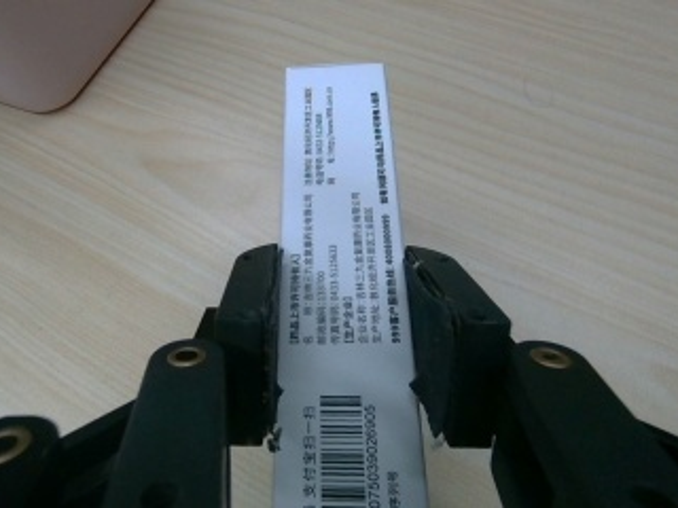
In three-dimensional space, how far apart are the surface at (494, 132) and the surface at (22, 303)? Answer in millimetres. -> approx. 238 millimetres
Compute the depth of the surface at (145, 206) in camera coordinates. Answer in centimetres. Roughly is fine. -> approx. 22 centimetres
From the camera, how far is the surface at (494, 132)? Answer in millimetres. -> approx. 237 millimetres
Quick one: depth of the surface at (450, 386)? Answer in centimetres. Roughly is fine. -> approx. 7 centimetres
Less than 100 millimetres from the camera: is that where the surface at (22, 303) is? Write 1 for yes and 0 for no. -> 0
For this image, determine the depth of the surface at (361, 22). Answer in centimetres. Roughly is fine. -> approx. 27 centimetres
